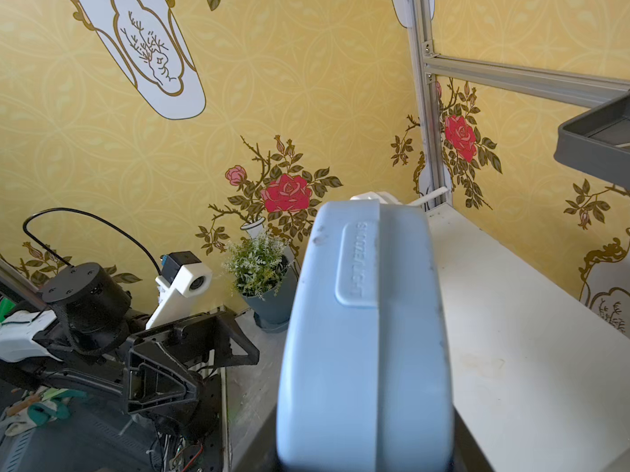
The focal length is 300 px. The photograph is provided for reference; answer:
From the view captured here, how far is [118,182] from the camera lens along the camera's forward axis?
70.0 cm

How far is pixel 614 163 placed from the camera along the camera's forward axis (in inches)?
10.11

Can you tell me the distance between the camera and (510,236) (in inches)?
27.75

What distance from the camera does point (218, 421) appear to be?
25.62 inches

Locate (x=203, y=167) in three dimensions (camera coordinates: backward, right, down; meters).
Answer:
(-0.733, -0.247, -0.146)

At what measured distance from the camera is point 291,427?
6.7 cm

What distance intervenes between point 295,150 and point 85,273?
1.653 feet

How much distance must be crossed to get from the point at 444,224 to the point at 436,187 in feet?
2.012

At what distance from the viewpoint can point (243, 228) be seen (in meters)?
0.832

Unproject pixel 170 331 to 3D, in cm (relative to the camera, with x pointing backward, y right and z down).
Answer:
(-37.2, -16.0, 10.1)

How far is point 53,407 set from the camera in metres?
0.808

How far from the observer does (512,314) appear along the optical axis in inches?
9.82

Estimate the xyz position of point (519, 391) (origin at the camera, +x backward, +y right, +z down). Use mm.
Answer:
(-210, 154, 110)

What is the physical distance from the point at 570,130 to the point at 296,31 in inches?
21.73

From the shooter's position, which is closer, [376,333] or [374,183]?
[376,333]

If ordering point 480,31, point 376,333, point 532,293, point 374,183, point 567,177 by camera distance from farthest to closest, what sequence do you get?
point 374,183 > point 480,31 > point 567,177 > point 532,293 > point 376,333

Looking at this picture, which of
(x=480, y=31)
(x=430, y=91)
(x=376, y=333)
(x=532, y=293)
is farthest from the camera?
(x=430, y=91)

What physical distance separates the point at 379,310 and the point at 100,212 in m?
0.800

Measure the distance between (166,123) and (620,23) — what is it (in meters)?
0.768

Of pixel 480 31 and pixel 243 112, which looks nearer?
pixel 480 31

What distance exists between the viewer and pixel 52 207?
2.267 ft

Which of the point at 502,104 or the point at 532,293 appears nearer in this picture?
the point at 532,293

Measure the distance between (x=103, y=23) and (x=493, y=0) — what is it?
2.226 feet
